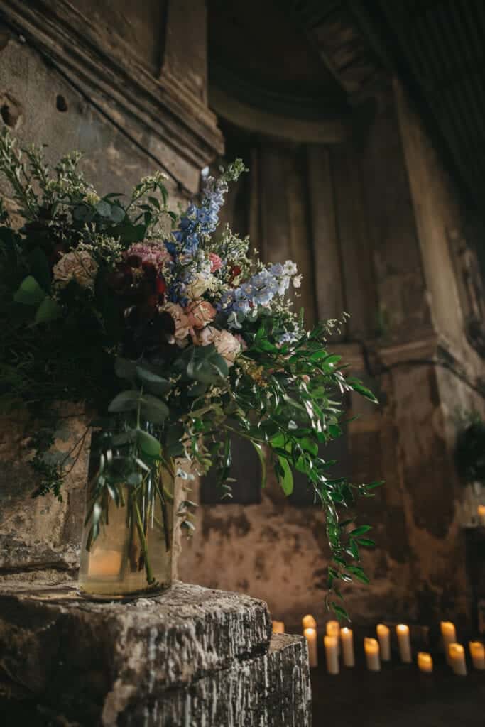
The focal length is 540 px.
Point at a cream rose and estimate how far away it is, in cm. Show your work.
Location: (76, 269)
Edge pixels: (52, 270), (96, 268)
Span in pixels = sqrt((96 - 52)^2 + (270 - 268)^2) = 44 px
Physical span: about 6.5 cm
Distance = focal length * physical span / span in pixels = 540 * 6.5 / 44 = 79.8 cm
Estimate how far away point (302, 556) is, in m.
2.970
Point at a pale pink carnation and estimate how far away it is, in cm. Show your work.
Location: (149, 253)
Edge pixels: (126, 250), (171, 256)
Span in pixels = sqrt((171 - 126)^2 + (256 - 250)^2) = 45 px
Physical span: about 6.5 cm
Distance = focal length * physical span / span in pixels = 540 * 6.5 / 45 = 78.0 cm
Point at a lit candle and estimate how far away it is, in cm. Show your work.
Location: (448, 636)
Edge pixels: (448, 621), (448, 662)
Span in pixels = 662 - 621 = 41 px
Physical span: about 18.0 cm
Distance = focal length * physical span / span in pixels = 540 * 18.0 / 41 = 237.1 cm
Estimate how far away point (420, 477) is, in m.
2.863
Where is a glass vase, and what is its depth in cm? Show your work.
Location: (131, 544)
Edge pixels: (101, 599), (167, 473)
Span in pixels = sqrt((167 - 101)^2 + (599 - 473)^2) = 142 px
Physical span: about 19.6 cm
Distance = focal length * physical span / span in pixels = 540 * 19.6 / 142 = 74.5 cm
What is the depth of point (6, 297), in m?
0.797
